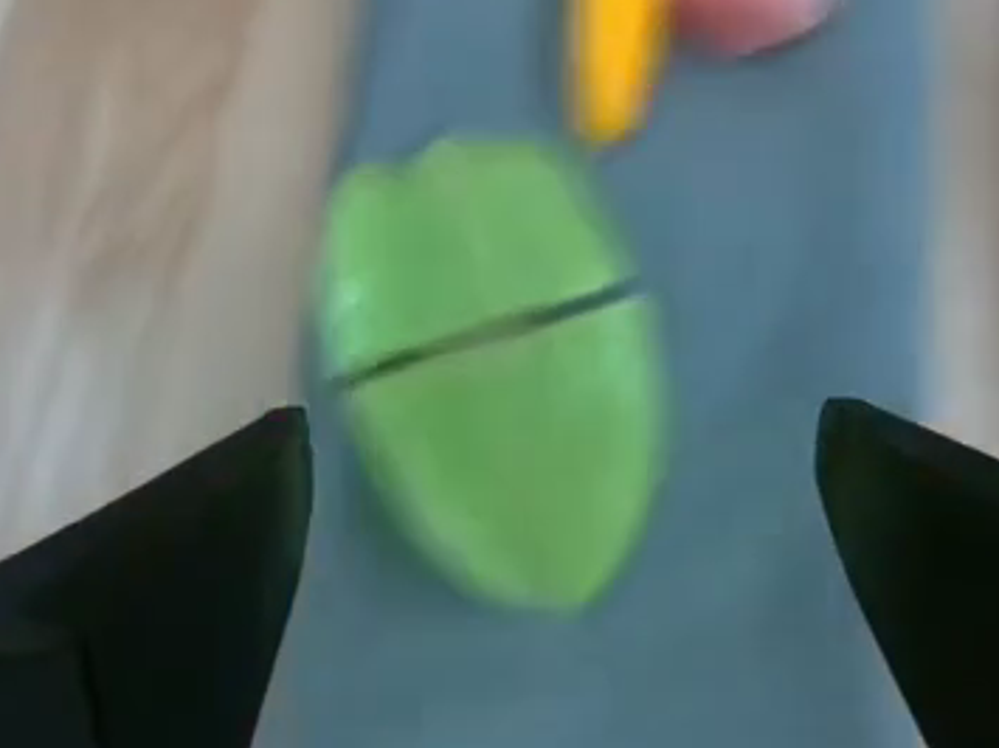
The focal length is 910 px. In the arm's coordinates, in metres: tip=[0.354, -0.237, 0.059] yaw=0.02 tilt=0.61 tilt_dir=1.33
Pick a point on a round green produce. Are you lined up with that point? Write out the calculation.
Round green produce: pixel (482, 307)
Going straight down, the gripper lands at: (509, 456)
Error right in the picture ≈ -0.006 m
Error up in the picture ≈ 0.022 m
Picture right, in the arm's axes = (cos(yaw), sin(yaw)) = (cos(0.02), sin(0.02)) = (1.000, 0.020)
Picture up, in the arm's axes = (-sin(yaw), cos(yaw)) = (-0.020, 1.000)
Move = error right * picture right + error up * picture up = -0.006 * (1.000, 0.020) + 0.022 * (-0.020, 1.000) = (-0.006, 0.022) m
Goal = tip + move = (0.354, -0.237) + (-0.006, 0.022) = (0.348, -0.215) m
Length of the move = sqrt((-0.006)^2 + 0.022^2) = 0.023 m
Lined up (within 0.02 m)? 0.023 >= 0.02, so no
